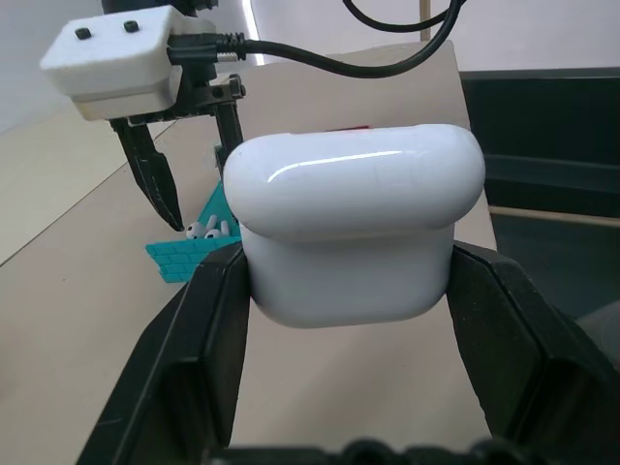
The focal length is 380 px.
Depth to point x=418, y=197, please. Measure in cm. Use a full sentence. The distance between the lens and point x=418, y=197 is 6.8 cm.
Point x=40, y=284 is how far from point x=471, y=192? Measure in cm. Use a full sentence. The distance from point x=471, y=192 to point x=40, y=284 is 31.4 cm.
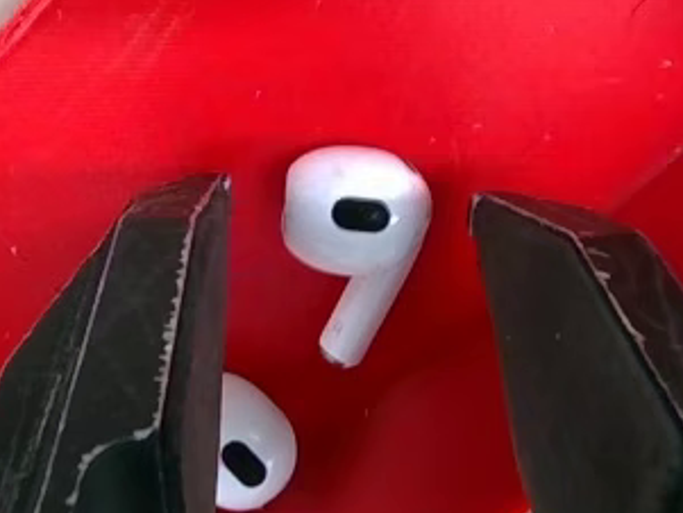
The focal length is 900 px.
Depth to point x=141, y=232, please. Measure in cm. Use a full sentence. The distance between the lens and point x=141, y=232 is 8.9 cm.
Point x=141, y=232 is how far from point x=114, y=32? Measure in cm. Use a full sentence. The distance from point x=114, y=32 to point x=141, y=232 is 2.3 cm.
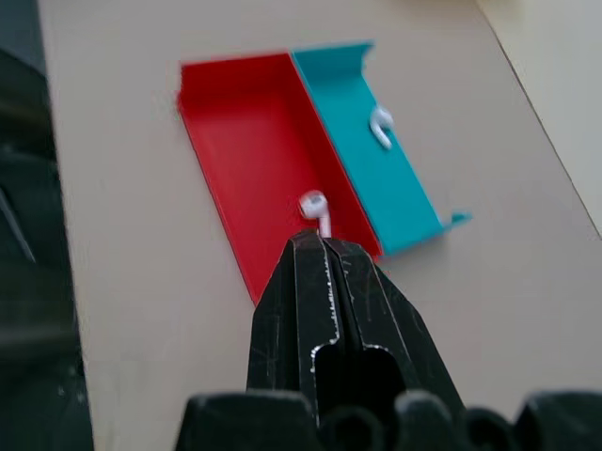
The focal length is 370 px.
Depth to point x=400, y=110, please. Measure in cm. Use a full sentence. The distance between the lens and point x=400, y=110 is 29.8 cm.
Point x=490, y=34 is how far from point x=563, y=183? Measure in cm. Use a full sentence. The distance from point x=563, y=183 to point x=490, y=34 is 17.2 cm.
